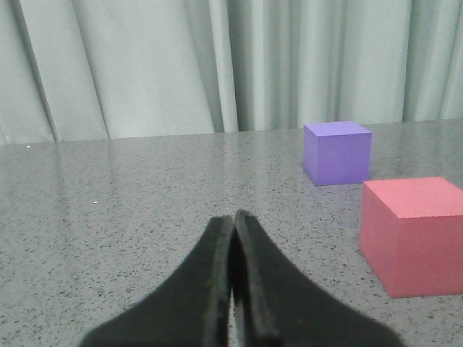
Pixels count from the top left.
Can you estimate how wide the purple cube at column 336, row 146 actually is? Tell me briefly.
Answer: Approximately 77 mm.
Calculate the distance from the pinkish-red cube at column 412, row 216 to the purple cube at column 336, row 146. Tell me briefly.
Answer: Roughly 184 mm.
